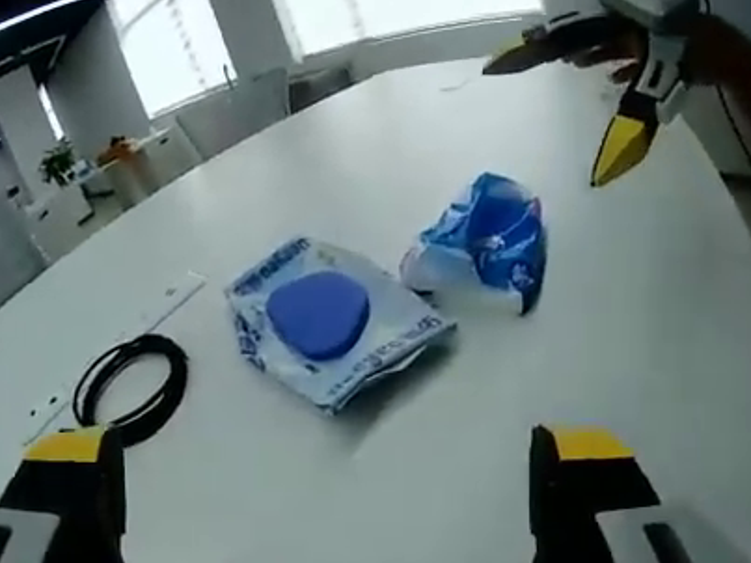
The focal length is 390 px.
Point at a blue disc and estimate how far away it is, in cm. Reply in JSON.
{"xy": [336, 317], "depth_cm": 30.1}
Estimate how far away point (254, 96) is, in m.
1.552
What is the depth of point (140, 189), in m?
3.238
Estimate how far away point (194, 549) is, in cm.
17.3
